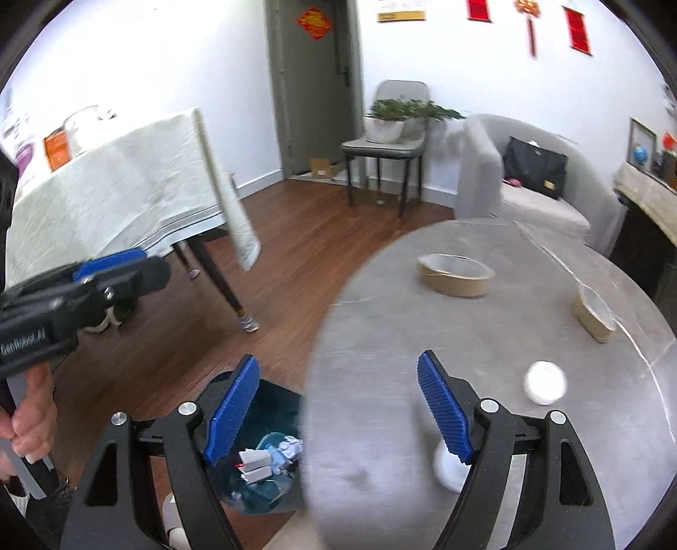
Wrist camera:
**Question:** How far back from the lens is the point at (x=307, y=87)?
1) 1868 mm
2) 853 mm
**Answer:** 1

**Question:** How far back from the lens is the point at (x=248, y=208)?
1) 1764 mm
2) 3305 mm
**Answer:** 1

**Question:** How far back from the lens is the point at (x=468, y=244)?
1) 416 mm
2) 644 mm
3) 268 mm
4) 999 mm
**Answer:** 3

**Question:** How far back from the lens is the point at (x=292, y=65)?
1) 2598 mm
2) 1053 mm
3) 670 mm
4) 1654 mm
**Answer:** 4

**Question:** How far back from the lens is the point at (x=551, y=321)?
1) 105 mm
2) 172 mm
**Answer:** 2

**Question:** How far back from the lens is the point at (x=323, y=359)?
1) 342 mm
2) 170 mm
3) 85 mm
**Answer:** 2

